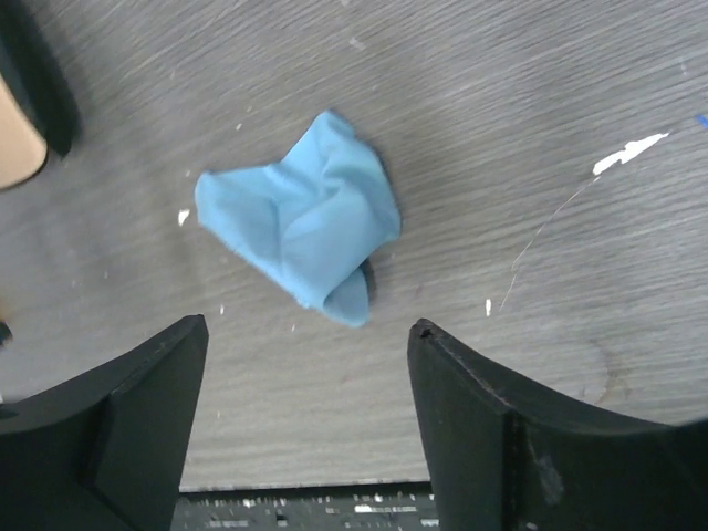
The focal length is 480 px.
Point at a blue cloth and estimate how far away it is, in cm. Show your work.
Pixel: (300, 212)
Edge pixels: (264, 273), (364, 145)
Apparent size = sqrt((364 - 264)**2 + (273 - 145)**2) = 162 px
Actual size ~ 8.1 cm
Depth = focal length * actual size / apparent size = 480 * 8.1 / 162 = 24.0 cm
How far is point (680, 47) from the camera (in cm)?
18.5
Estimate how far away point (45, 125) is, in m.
0.269
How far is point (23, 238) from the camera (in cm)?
35.6
